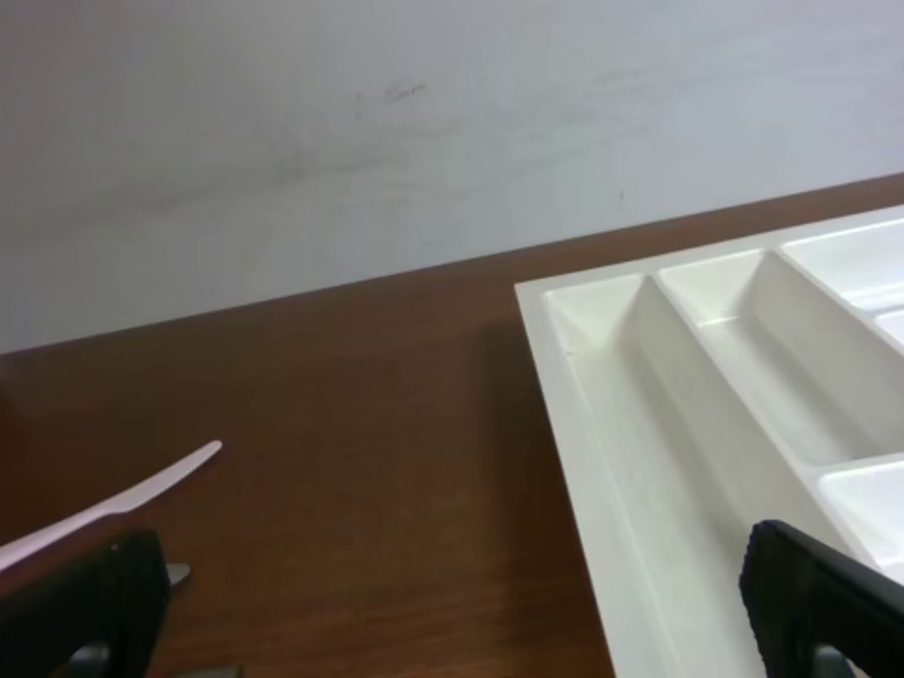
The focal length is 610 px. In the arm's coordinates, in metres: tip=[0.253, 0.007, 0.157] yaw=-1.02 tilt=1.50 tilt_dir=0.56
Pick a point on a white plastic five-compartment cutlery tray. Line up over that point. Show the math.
White plastic five-compartment cutlery tray: pixel (769, 387)
Going straight down, the gripper lands: below the picture
Offset right in the picture ≈ 0.155 m
Offset up in the picture ≈ 0.236 m
Picture right, in the arm's axes = (cos(yaw), sin(yaw)) = (cos(-1.02), sin(-1.02)) = (0.523, -0.852)
Picture up, in the arm's axes = (-sin(yaw), cos(yaw)) = (0.852, 0.523)
Move = offset right × picture right + offset up × picture up = 0.155 × (0.523, -0.852) + 0.236 × (0.852, 0.523) = (0.282, -0.009) m
New position = tip + move = (0.253, 0.007) + (0.282, -0.009) = (0.535, -0.002) m
Distance to move = √(0.282² + (-0.009)²) = 0.282 m
Lined up before the move (within 0.02 m)? 0.282 ≥ 0.02, so no
